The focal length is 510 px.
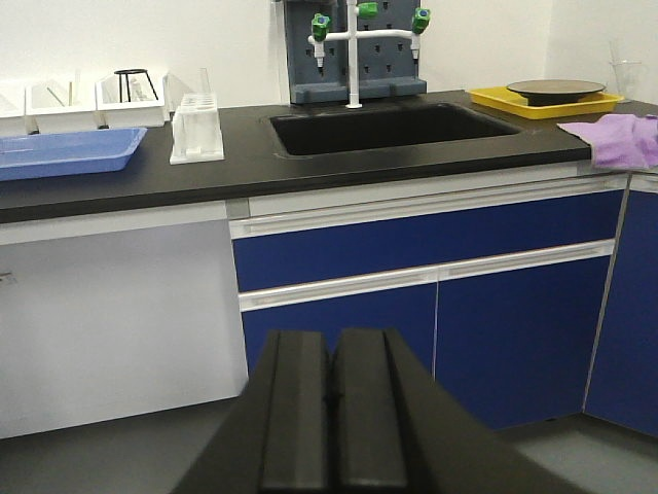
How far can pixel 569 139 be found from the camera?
1019 mm

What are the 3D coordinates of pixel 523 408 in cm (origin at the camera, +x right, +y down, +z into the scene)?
(45.3, 41.5, 120.2)

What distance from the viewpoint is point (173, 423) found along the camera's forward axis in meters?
1.40

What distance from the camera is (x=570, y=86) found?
127.5 centimetres

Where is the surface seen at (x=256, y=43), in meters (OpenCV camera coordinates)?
(-0.211, -0.539, 1.479)

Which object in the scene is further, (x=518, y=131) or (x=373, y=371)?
(x=518, y=131)

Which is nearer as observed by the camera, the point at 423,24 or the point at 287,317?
the point at 287,317

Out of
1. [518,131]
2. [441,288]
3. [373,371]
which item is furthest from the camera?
[518,131]

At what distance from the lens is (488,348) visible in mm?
1113

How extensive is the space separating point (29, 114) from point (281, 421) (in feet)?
4.48

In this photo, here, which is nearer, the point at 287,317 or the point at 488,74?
the point at 287,317

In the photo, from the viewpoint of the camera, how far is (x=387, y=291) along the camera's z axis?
3.305ft

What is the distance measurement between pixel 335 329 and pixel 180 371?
0.60 metres

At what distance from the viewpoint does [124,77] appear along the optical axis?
1298 millimetres

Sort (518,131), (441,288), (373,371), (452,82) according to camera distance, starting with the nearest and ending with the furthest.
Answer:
(373,371), (441,288), (518,131), (452,82)

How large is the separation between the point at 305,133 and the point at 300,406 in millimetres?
1332

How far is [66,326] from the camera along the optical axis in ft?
4.18

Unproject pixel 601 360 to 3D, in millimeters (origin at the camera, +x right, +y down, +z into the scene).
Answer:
(623, 298, 1179)

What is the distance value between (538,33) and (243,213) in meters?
1.26

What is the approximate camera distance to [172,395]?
1.41m

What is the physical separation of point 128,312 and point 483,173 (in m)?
0.92

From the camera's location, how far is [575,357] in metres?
1.18

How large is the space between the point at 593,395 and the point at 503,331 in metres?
0.33
